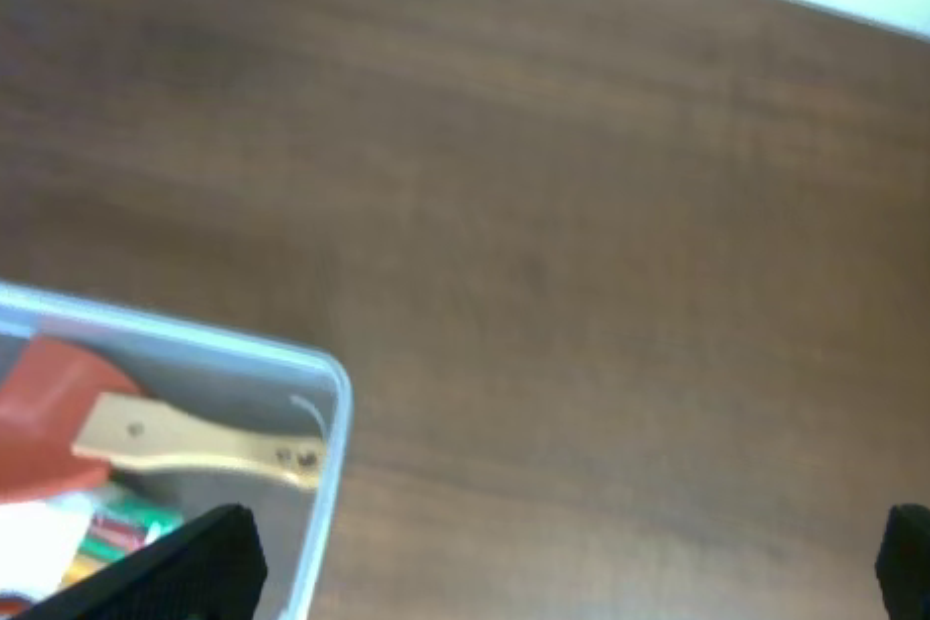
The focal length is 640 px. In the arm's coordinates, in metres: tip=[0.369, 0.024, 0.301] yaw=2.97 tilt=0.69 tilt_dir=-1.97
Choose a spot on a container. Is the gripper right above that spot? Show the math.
Container: pixel (262, 385)
Going straight down, the gripper lands at: (467, 478)
Error right in the picture ≈ -0.125 m
Error up in the picture ≈ 0.053 m
Picture right, in the arm's axes = (cos(yaw), sin(yaw)) = (cos(2.97), sin(2.97)) = (-0.985, 0.171)
Picture up, in the arm's axes = (-sin(yaw), cos(yaw)) = (-0.171, -0.985)
Move = error right · picture right + error up · picture up = -0.125 · (-0.985, 0.171) + 0.053 · (-0.171, -0.985) = (0.114, -0.074) m
Target = tip + move = (0.369, 0.024) + (0.114, -0.074) = (0.483, -0.050) m
Distance to move = √(0.114² + (-0.074)²) = 0.136 m
Lined up (within 0.02 m)? 0.136 ≥ 0.02, so no
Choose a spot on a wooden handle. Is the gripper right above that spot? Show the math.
Wooden handle: pixel (143, 434)
Going straight down, the gripper lands at: (467, 478)
Error right in the picture ≈ -0.174 m
Error up in the picture ≈ 0.022 m
Picture right, in the arm's axes = (cos(yaw), sin(yaw)) = (cos(2.97), sin(2.97)) = (-0.985, 0.171)
Picture up, in the arm's axes = (-sin(yaw), cos(yaw)) = (-0.171, -0.985)
Move = error right · picture right + error up · picture up = -0.174 · (-0.985, 0.171) + 0.022 · (-0.171, -0.985) = (0.168, -0.051) m
Target = tip + move = (0.369, 0.024) + (0.168, -0.051) = (0.537, -0.027) m
Distance to move = √(0.168² + (-0.051)²) = 0.176 m
Lined up (within 0.02 m)? 0.176 ≥ 0.02, so no
